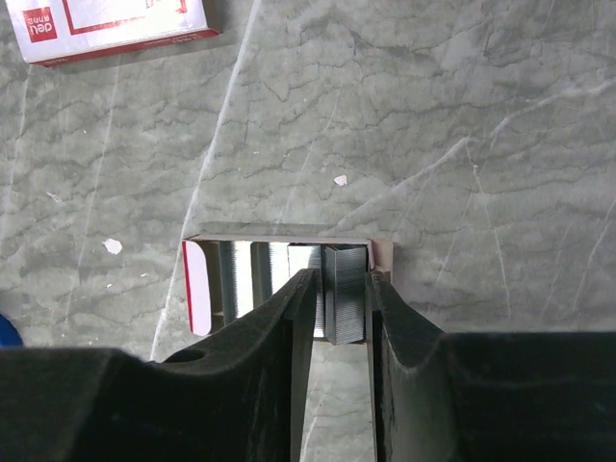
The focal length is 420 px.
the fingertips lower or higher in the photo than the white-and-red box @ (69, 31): lower
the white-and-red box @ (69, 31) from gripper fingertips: 12.5 cm
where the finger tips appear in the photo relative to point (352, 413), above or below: above
